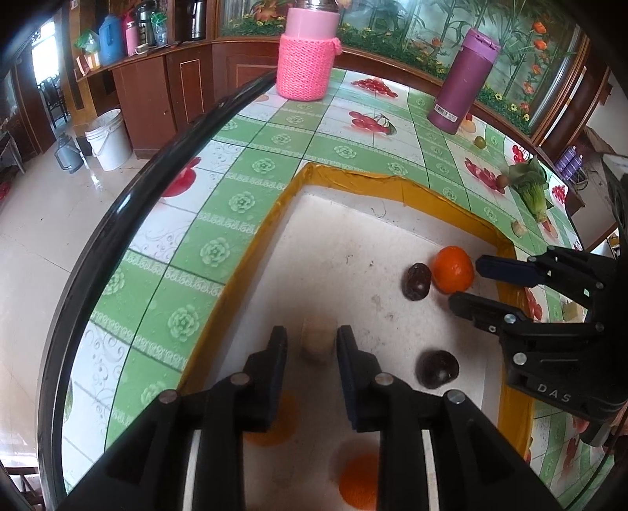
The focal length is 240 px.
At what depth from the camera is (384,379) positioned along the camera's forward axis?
7.6 centimetres

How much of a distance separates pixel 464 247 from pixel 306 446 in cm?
19.0

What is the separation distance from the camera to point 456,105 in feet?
0.925

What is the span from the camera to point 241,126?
0.227m

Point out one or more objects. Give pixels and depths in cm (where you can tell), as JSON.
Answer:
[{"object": "pink knitted-sleeve bottle", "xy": [305, 59]}, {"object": "purple flask", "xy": [463, 80]}, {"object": "dark round fruit", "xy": [436, 368], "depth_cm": 11.9}, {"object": "dark brown date", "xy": [417, 281], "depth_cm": 14.7}, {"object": "orange", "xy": [451, 269], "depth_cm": 14.6}, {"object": "blurred pale beige fruit", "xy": [319, 340], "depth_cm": 11.8}]

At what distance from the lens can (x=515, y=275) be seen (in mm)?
126

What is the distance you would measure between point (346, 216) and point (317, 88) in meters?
0.229

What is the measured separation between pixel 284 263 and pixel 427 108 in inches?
18.11

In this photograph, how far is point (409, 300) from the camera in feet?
0.514

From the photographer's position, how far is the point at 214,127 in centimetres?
21.7

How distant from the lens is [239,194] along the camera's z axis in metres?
0.180

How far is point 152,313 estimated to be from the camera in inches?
4.95

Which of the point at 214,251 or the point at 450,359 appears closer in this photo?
the point at 450,359

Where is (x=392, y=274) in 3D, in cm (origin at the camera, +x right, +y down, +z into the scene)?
(5.8, 0.2, 16.4)

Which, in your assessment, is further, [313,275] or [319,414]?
[313,275]

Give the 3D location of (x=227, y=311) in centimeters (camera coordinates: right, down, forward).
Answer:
(-4.0, 2.0, 10.9)

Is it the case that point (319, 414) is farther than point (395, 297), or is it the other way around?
point (395, 297)

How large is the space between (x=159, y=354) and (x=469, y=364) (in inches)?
8.13
